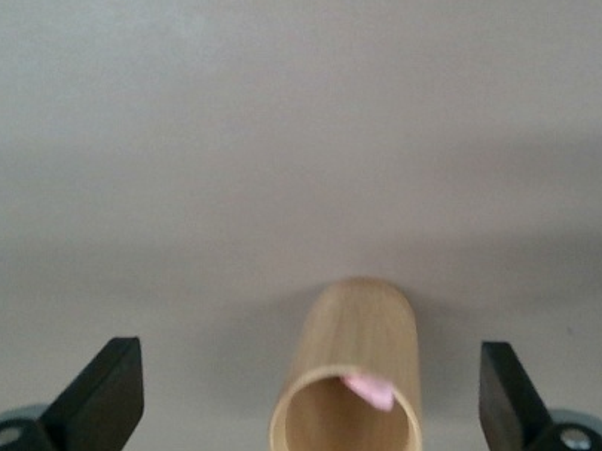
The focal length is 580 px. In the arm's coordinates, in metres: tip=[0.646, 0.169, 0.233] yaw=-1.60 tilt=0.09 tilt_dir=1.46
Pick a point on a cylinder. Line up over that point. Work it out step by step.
Cylinder: pixel (345, 448)
Spot straight below the gripper: (366, 194)
Offset right in the image ≈ -0.010 m
Offset up in the image ≈ -0.138 m
Image right, in the arm's axes = (cos(yaw), sin(yaw)) = (cos(-1.60), sin(-1.60)) = (-0.029, -1.000)
Image up, in the arm's axes = (-sin(yaw), cos(yaw)) = (1.000, -0.029)
Move = offset right · image right + offset up · image up = -0.010 · (-0.029, -1.000) + (-0.138) · (1.000, -0.029) = (-0.138, 0.014) m
Goal = tip + move = (0.646, 0.169) + (-0.138, 0.014) = (0.508, 0.183) m
Length of the move = √((-0.138)² + 0.014²) = 0.139 m
Already lined up (within 0.02 m)? 0.139 ≥ 0.02, so no
